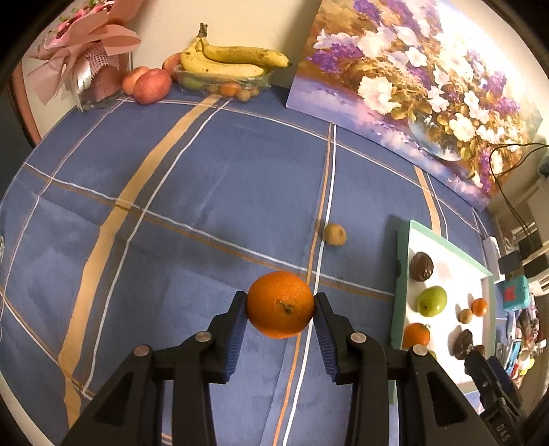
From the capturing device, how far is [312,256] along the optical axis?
0.218 meters

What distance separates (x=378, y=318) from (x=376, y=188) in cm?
18.7

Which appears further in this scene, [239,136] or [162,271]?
[239,136]

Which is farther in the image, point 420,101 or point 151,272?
point 420,101

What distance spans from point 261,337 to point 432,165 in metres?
0.464

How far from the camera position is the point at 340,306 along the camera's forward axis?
0.201m

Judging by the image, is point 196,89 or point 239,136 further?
point 196,89

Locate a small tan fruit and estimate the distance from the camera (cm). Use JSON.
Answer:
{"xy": [335, 234], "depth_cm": 21.4}

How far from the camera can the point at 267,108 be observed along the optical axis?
31.9 centimetres

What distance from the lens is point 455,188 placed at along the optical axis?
1.188 feet

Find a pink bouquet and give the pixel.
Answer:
[77, 52]

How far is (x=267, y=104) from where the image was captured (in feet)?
1.069

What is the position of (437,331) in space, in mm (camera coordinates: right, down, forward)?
(222, 125, 209)

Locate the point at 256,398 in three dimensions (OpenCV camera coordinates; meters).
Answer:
(-0.019, 0.139, 0.147)

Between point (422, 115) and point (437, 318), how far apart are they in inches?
13.94

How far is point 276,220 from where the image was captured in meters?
0.225

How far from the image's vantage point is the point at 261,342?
0.562 feet

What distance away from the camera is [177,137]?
24.7 centimetres

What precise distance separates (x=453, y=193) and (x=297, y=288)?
50.7cm
